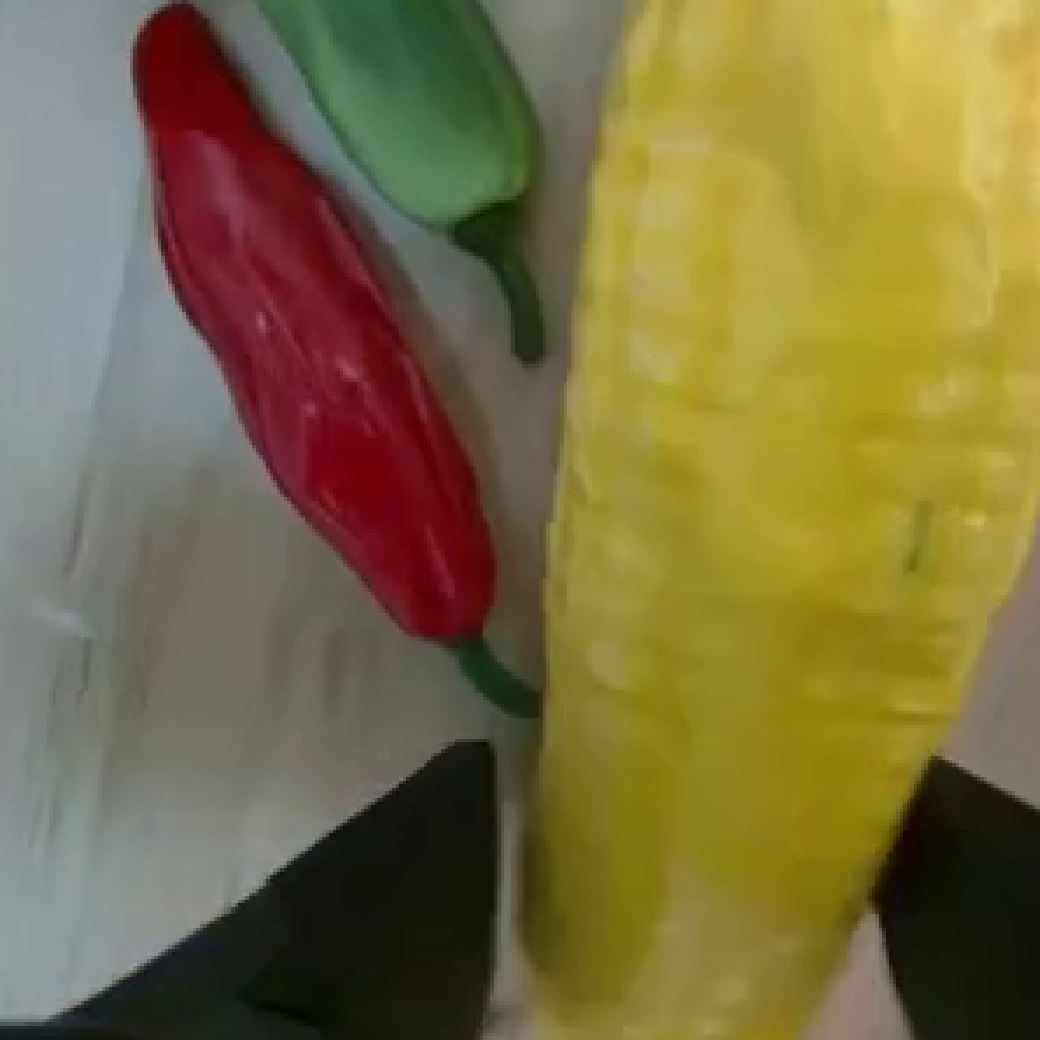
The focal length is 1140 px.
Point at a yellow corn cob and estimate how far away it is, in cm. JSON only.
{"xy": [828, 488], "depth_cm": 7.3}
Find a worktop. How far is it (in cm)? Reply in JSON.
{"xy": [47, 663], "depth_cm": 10.8}
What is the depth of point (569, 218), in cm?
9.9
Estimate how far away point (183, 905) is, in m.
0.116
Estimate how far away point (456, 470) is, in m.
0.097
